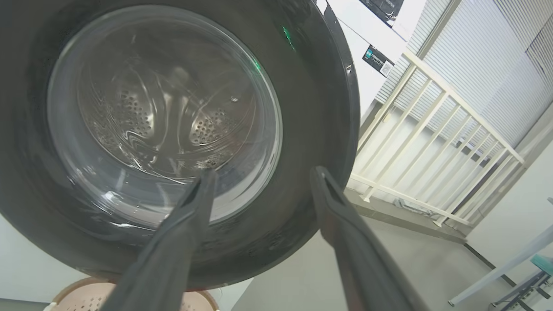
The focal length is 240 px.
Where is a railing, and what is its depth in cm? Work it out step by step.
Position in the image: (436, 159)
Endpoints: (384, 199), (467, 103)
Size in pixels = √((467 − 384)² + (199 − 103)²) = 127 px
True size ≈ 90.5 cm
Depth = focal length × true size / size in pixels = 240 × 90.5 / 127 = 171.0 cm
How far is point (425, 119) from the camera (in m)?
1.628
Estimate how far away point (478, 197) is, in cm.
217.9
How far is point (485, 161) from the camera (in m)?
2.036
